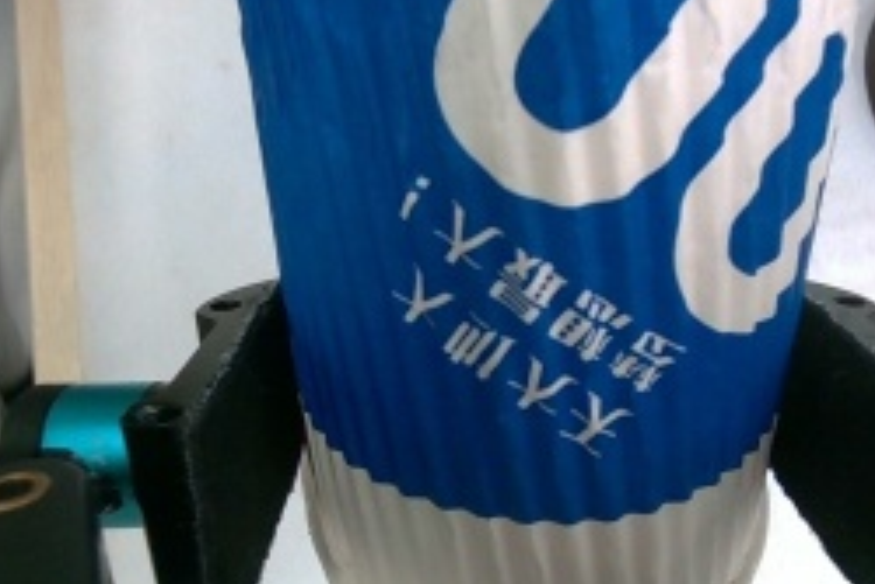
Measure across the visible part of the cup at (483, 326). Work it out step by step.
True size ≈ 5.9 cm
Opposite edges: (292, 326), (792, 326)
Size in pixels = 792 - 292 = 500 px
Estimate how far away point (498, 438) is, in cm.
8.2
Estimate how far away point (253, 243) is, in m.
0.213
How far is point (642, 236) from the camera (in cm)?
7.2
